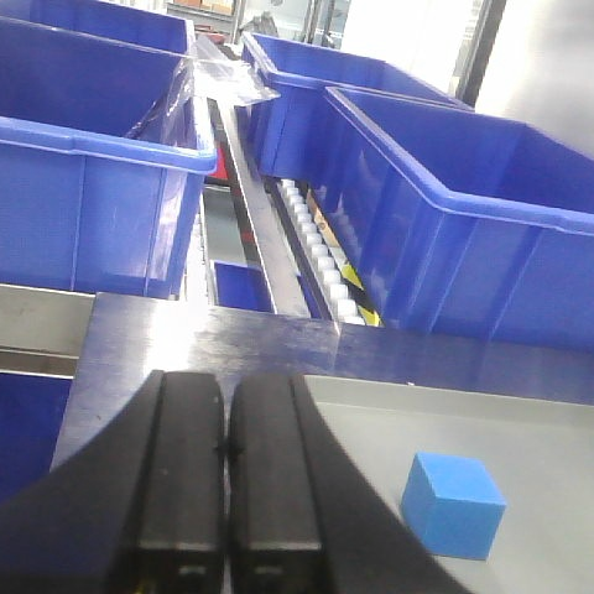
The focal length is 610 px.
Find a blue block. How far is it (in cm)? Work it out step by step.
Position in the image: (454, 504)
Opposite edges: (446, 554), (461, 456)
Apparent size = √((461 - 446)² + (554 - 456)²) = 99 px
True size ≈ 4.8 cm
Distance from the camera = focal length · true size / apparent size = 610 · 4.8 / 99 = 29.6 cm
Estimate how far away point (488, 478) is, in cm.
31.0
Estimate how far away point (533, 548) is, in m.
0.32
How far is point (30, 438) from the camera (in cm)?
107.7
